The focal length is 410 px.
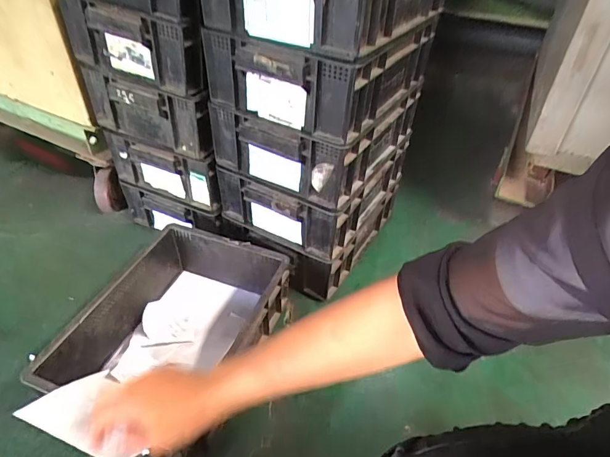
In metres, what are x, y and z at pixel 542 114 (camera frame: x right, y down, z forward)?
(0.449, -0.215, 0.779)

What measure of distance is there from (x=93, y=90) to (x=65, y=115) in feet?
0.51

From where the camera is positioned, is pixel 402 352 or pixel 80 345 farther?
pixel 80 345

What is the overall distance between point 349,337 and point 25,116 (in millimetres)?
1039

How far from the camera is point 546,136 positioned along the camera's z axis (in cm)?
80.7

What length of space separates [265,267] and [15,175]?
0.82 metres

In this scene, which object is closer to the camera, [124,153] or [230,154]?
[230,154]

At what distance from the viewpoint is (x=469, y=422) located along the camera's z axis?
2.037 ft

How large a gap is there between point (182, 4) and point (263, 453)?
628 mm

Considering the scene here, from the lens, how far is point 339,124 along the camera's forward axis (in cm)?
60.8

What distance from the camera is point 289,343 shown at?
1.193 ft

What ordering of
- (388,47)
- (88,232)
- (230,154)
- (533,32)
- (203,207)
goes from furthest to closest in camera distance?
(533,32) > (88,232) > (203,207) > (230,154) > (388,47)

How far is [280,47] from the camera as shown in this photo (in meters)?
0.52

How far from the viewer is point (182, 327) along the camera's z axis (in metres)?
0.71

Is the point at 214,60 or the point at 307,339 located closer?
the point at 307,339

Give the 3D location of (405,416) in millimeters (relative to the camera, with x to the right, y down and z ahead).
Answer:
(152, 285, 625)

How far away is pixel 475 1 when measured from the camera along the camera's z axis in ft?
5.63

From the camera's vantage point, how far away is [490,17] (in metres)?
1.81

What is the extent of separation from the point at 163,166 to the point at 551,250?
0.66 m

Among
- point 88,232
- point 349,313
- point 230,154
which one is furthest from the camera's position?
point 88,232

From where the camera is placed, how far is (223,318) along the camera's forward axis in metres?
0.72

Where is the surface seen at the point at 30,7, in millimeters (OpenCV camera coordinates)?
(-466, -376, 700)

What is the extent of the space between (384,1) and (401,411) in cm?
57.6
